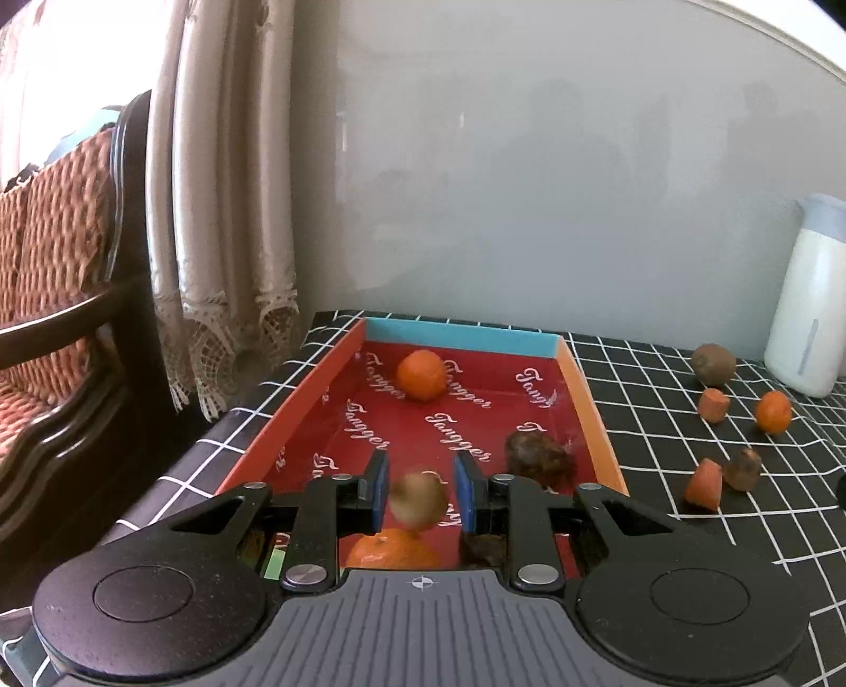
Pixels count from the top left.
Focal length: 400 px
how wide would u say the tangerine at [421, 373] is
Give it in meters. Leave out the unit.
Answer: 0.038
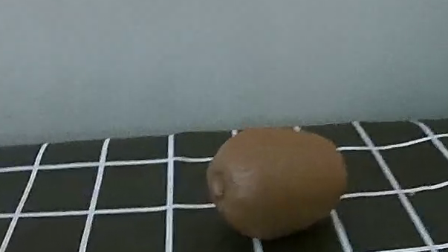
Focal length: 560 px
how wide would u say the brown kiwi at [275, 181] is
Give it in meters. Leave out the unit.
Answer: 0.060
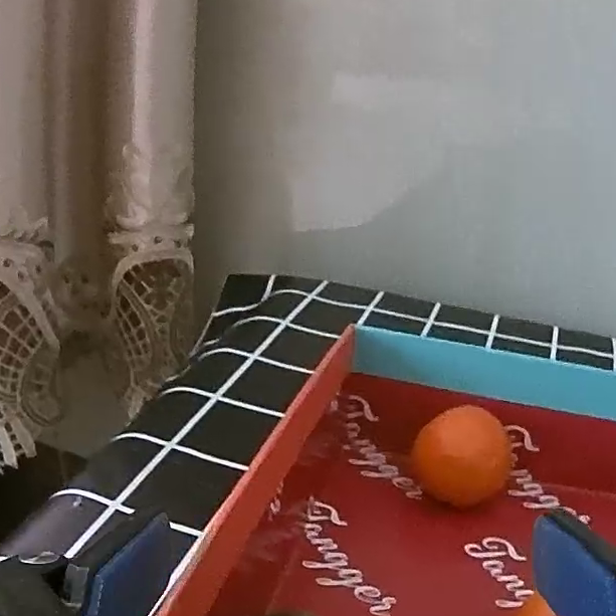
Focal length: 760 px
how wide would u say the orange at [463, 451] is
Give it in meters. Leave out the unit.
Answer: 0.038
